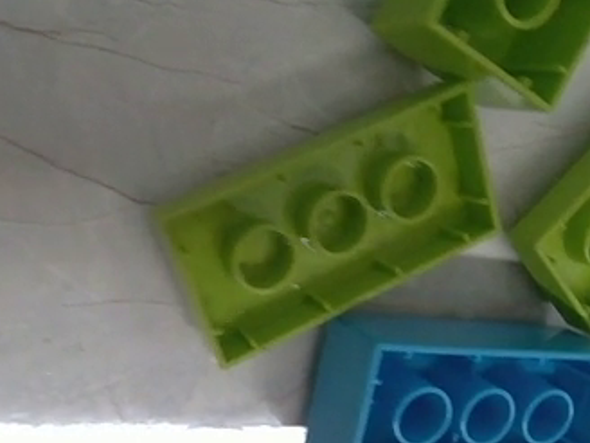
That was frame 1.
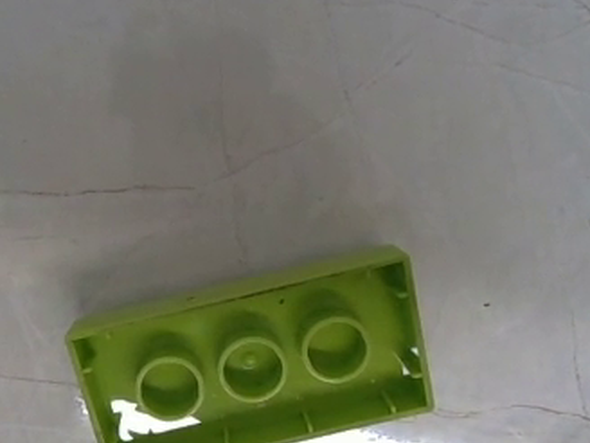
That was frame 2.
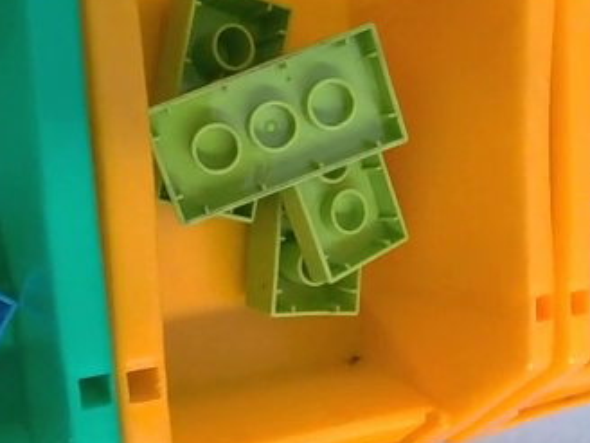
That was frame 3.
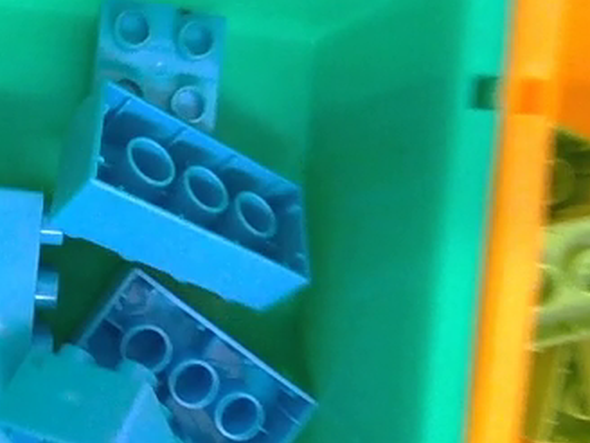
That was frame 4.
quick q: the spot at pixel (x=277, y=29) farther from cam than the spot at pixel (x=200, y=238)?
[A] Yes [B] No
A
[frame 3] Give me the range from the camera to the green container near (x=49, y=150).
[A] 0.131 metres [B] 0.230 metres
A
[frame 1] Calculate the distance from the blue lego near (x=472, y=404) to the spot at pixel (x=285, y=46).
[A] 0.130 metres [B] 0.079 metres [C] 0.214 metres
B
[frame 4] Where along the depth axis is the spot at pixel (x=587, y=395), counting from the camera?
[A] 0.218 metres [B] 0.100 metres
A
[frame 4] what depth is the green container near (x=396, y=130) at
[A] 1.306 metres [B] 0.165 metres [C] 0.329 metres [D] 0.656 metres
B
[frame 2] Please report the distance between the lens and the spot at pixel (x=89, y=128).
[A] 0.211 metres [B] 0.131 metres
B
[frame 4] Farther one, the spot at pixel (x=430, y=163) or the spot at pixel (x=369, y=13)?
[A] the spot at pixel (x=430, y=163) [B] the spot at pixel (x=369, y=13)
B
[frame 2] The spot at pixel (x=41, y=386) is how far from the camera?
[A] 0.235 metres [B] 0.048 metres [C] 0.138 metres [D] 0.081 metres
C
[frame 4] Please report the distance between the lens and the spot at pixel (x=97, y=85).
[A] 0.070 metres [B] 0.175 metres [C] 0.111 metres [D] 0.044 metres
B
